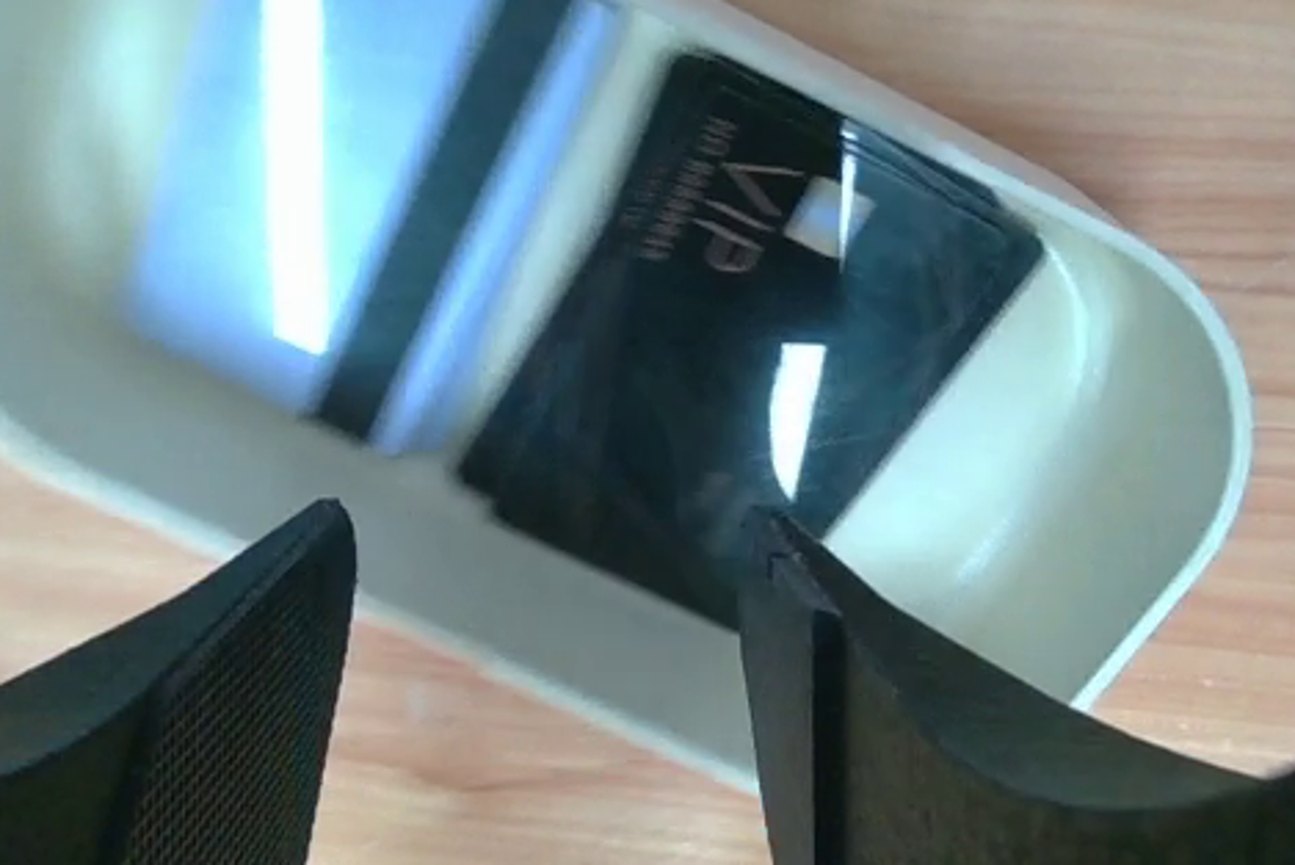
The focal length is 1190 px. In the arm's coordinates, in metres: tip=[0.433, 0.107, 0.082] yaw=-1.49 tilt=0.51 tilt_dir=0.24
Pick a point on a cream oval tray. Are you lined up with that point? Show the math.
Cream oval tray: at (1194, 360)
Going straight down, the gripper lands at: (586, 378)
Gap right in the picture ~ 0.092 m
Gap up in the picture ~ 0.011 m
Picture right, in the arm's axes = (cos(yaw), sin(yaw)) = (cos(-1.49), sin(-1.49)) = (0.081, -0.997)
Picture up, in the arm's axes = (-sin(yaw), cos(yaw)) = (0.997, 0.081)
Move = gap right * picture right + gap up * picture up = 0.092 * (0.081, -0.997) + 0.011 * (0.997, 0.081) = (0.018, -0.091) m
New position = tip + move = (0.433, 0.107) + (0.018, -0.091) = (0.451, 0.016) m
Length of the move = sqrt(0.018**2 + (-0.091)**2) = 0.093 m
Lined up (within 0.02 m)? 0.093 >= 0.02, so no
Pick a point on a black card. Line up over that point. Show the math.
Black card: at (733, 341)
Going straight down, the gripper lands at: (586, 378)
Gap right in the picture ~ 0.024 m
Gap up in the picture ~ 0.007 m
Picture right, in the arm's axes = (cos(yaw), sin(yaw)) = (cos(-1.49), sin(-1.49)) = (0.081, -0.997)
Picture up, in the arm's axes = (-sin(yaw), cos(yaw)) = (0.997, 0.081)
Move = gap right * picture right + gap up * picture up = 0.024 * (0.081, -0.997) + 0.007 * (0.997, 0.081) = (0.009, -0.023) m
New position = tip + move = (0.433, 0.107) + (0.009, -0.023) = (0.442, 0.084) m
Length of the move = sqrt(0.009**2 + (-0.023)**2) = 0.025 m
Lined up before the move (within 0.02 m)? 0.025 >= 0.02, so no
